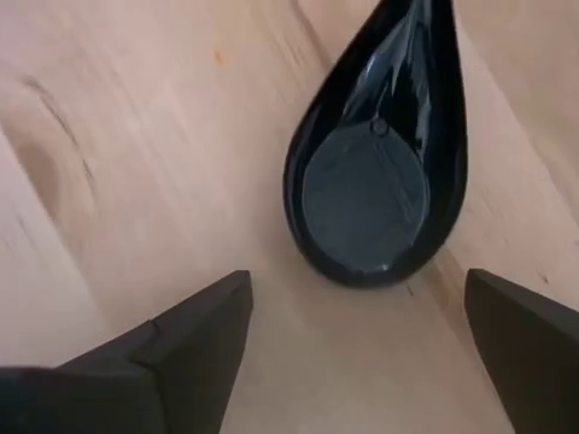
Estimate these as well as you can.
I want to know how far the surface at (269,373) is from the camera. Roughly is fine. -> roughly 11 cm
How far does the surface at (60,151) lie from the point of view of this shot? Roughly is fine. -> roughly 11 cm
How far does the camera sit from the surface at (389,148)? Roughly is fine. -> roughly 9 cm
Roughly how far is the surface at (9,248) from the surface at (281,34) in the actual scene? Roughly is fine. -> roughly 10 cm
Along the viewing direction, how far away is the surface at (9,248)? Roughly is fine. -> roughly 11 cm
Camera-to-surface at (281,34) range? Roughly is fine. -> roughly 12 cm
